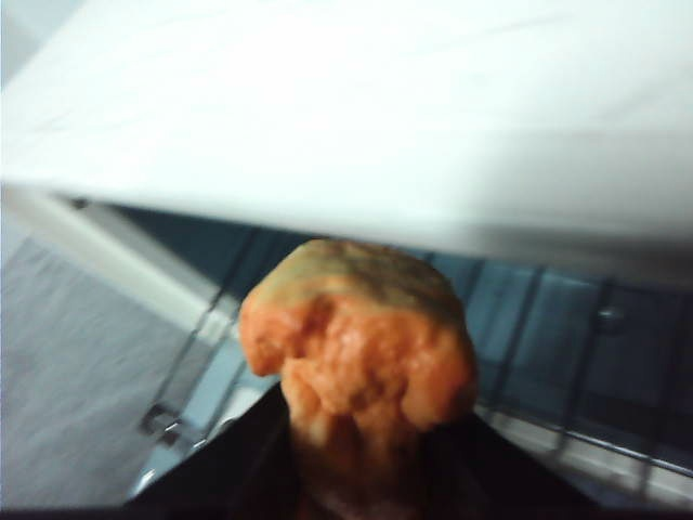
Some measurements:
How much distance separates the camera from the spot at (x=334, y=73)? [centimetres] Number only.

9.4

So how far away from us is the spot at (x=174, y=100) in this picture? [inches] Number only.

4.7

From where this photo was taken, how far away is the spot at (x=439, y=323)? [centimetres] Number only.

8.4

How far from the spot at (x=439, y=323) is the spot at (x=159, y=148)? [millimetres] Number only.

73

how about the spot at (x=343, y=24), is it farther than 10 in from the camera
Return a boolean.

False

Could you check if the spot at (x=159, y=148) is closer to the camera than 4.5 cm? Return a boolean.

False

